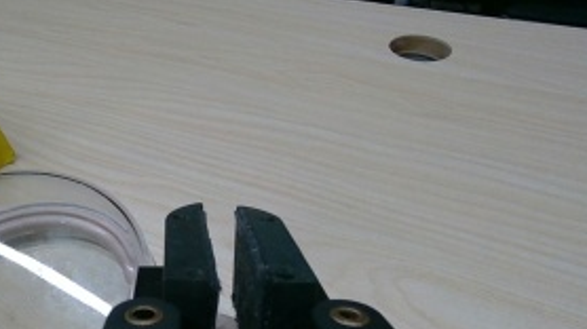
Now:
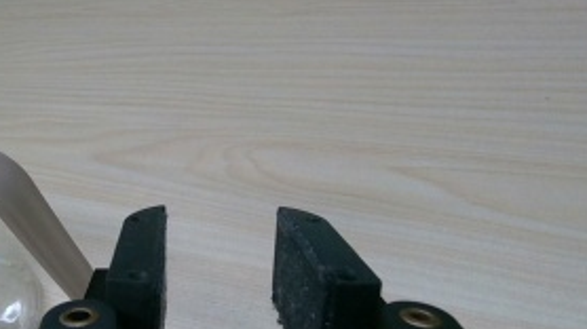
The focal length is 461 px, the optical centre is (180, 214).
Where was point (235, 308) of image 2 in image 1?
out of view
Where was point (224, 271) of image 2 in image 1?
out of view
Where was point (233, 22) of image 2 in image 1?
[366, 110]
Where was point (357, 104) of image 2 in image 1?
[511, 246]
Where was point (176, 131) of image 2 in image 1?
[314, 234]
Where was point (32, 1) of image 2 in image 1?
[147, 34]
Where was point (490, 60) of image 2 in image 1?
out of view
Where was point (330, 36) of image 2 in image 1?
[474, 153]
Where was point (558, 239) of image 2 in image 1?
out of view
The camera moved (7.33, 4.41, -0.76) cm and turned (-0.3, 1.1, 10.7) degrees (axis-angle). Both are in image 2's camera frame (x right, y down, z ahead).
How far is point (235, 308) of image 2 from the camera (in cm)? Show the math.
Match in image 1: out of view, so can't triangulate
Depth by eye ≈ 18.2 cm
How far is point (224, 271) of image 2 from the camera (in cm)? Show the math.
Match in image 1: out of view, so can't triangulate
Depth by eye ≈ 19.5 cm
